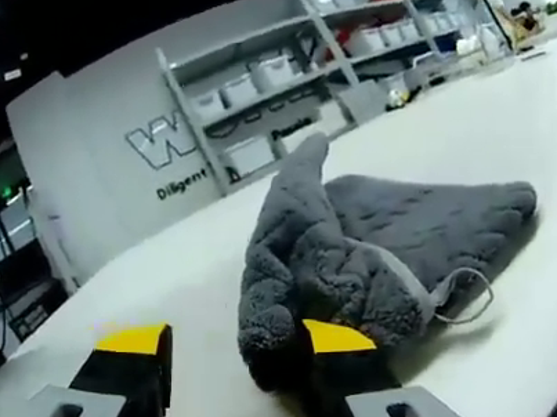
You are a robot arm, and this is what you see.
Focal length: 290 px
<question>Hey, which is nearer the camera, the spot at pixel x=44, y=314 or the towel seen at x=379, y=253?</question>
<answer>the towel seen at x=379, y=253</answer>
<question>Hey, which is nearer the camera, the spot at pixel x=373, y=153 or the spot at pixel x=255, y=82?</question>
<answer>the spot at pixel x=373, y=153</answer>
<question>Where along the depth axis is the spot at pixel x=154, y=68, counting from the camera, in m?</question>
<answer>2.59 m</answer>
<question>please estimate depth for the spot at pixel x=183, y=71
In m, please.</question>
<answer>2.29 m</answer>
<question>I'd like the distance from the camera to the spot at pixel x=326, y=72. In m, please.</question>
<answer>2.51 m</answer>
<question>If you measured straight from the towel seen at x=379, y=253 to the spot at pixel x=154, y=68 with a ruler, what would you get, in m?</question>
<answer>3.15 m</answer>
